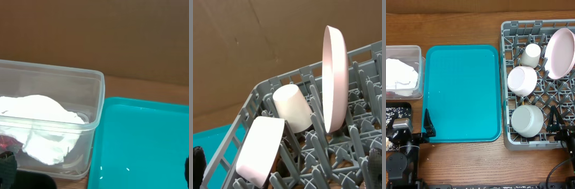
Is the red packet seen at column 4, row 141 less than 100 mm from the gripper's fingertips? Reply YES or NO. Answer: NO.
